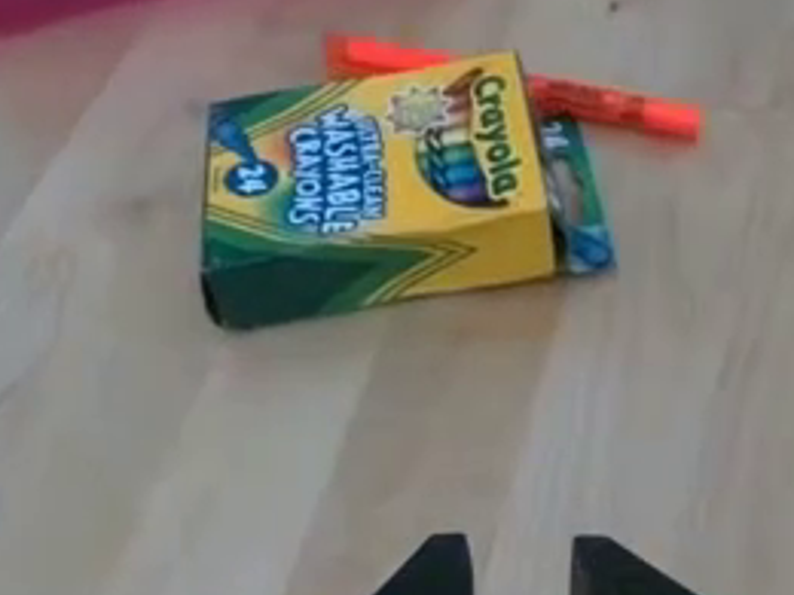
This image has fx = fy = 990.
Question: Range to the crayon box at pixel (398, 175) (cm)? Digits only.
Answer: 28.0

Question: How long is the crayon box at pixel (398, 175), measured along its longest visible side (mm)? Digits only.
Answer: 118

